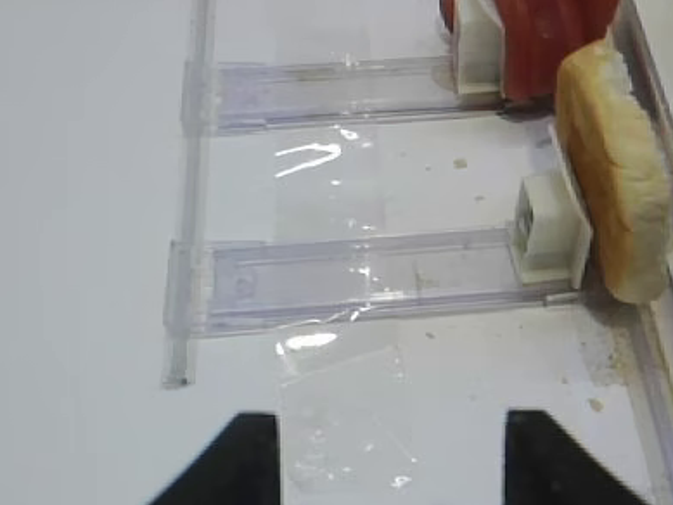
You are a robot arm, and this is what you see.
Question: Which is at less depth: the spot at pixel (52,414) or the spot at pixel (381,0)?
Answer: the spot at pixel (52,414)

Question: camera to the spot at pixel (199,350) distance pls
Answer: 12.4 inches

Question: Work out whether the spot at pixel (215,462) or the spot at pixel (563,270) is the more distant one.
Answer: the spot at pixel (563,270)

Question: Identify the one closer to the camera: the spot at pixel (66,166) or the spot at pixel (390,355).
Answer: the spot at pixel (390,355)

